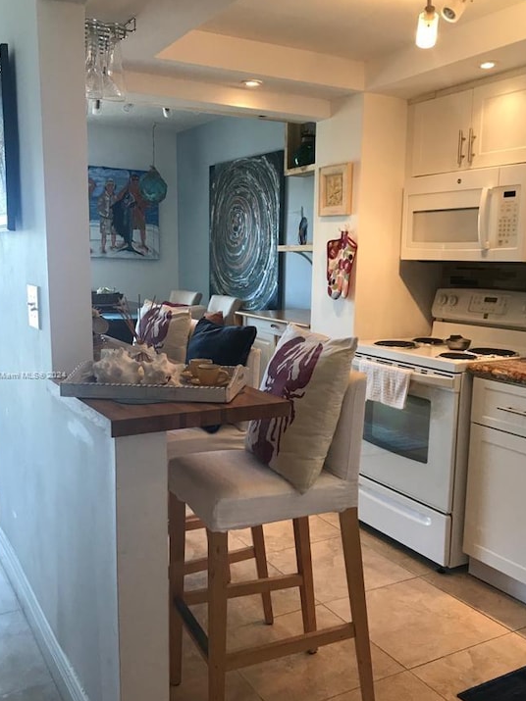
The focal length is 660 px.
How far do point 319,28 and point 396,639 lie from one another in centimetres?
242

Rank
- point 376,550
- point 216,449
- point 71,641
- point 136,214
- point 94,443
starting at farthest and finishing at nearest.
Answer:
point 136,214 > point 376,550 > point 216,449 > point 71,641 > point 94,443

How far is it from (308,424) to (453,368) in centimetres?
117

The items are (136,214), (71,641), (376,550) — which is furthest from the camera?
(136,214)

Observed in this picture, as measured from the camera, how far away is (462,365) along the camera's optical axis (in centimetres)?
271

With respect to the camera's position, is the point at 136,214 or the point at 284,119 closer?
the point at 284,119

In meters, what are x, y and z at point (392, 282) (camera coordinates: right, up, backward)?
(0.67, 0.35, -3.44)

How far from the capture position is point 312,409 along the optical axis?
175cm

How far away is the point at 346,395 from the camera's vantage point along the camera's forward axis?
6.03 ft

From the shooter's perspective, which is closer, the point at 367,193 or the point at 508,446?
the point at 508,446

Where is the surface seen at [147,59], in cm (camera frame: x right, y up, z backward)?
(-48, 120, -276)

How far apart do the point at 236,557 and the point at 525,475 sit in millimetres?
1142

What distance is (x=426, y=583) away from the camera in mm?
2748

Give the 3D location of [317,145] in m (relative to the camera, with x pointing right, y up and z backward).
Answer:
(0.29, 1.10, -3.58)

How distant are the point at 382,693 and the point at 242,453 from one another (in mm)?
876

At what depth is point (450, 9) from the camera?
2142mm

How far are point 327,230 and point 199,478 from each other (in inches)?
81.7

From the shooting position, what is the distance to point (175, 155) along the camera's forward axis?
640 cm

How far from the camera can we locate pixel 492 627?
242cm

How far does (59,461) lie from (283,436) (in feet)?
2.17

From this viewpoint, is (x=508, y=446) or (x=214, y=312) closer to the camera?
(x=508, y=446)

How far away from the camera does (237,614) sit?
2.47 metres

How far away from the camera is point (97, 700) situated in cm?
171
